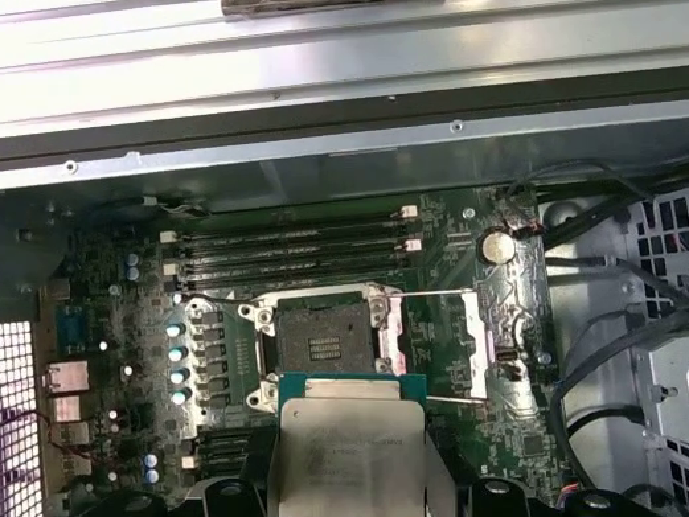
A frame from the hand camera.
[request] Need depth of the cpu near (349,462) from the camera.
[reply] Depth: 0.157 m.
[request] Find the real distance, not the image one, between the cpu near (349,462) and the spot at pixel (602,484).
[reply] I'd say 0.258 m.
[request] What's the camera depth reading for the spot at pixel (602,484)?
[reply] Around 0.340 m.
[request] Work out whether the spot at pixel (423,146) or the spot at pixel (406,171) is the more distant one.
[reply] I'd go with the spot at pixel (406,171).
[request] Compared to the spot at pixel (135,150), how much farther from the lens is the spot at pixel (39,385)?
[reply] 0.106 m more distance.
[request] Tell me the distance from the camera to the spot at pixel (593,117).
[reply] I'd estimate 0.187 m.
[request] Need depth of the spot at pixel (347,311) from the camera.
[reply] Approximately 0.326 m.
